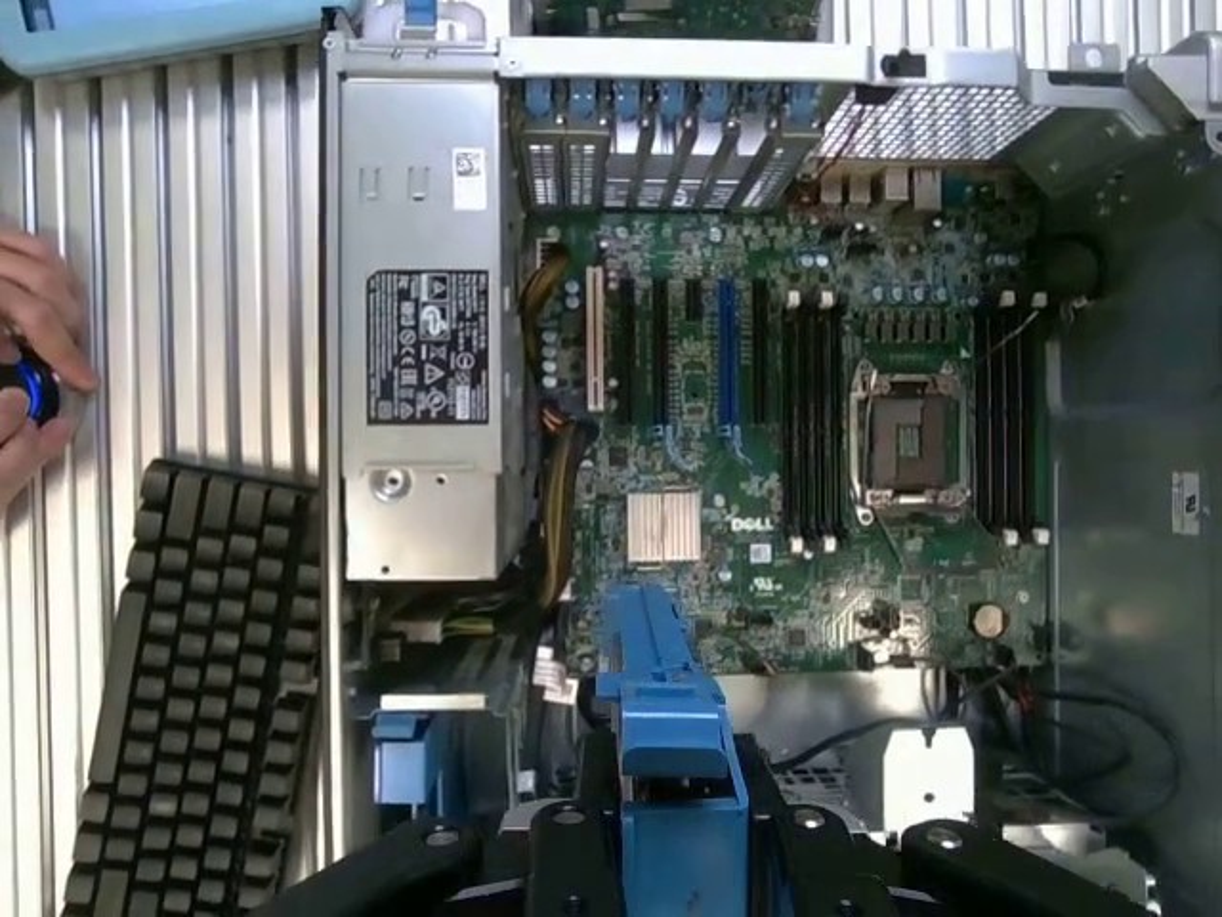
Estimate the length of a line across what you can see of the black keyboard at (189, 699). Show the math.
Real span ~ 12.3 cm
Edges: (104, 685), (309, 721)
Span in pixels = sqrt((309 - 104)**2 + (721 - 685)**2) = 208 px
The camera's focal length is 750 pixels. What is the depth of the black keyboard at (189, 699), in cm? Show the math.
Depth = focal length * real span / span in pixels = 750 * 12.3 / 208 = 44.4 cm
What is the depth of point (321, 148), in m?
0.309
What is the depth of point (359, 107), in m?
0.310
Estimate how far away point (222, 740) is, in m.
0.443
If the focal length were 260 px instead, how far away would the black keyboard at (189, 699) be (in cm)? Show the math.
Depth = focal length * real span / span in pixels = 260 * 12.3 / 208 = 15.4 cm
